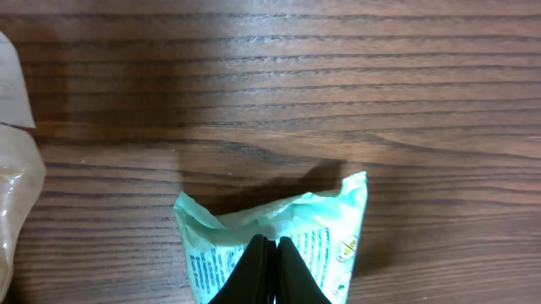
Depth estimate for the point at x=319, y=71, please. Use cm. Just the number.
11.5
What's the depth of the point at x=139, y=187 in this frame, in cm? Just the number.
11.3
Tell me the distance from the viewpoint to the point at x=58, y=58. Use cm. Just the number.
9.1
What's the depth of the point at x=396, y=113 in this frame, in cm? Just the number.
13.2
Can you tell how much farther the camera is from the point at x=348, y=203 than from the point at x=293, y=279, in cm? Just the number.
4.9
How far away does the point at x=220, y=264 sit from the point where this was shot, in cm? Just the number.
10.0
